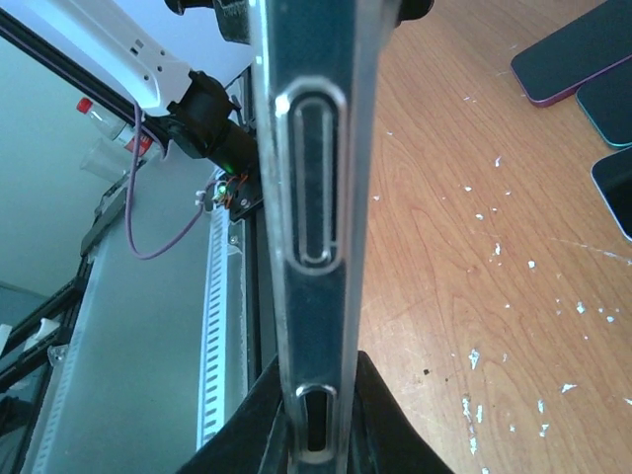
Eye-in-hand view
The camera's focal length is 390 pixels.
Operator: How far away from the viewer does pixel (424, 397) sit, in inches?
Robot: Close to 10.5 inches.
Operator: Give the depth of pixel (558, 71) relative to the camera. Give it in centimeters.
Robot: 31.1 centimeters from the camera.
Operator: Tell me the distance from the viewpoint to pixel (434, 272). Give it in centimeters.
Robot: Its depth is about 30.6 centimeters.
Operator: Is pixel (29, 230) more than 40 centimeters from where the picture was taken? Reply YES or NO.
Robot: YES.
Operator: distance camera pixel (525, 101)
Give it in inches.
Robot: Roughly 12.8 inches.
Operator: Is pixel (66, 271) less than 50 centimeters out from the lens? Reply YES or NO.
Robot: NO.
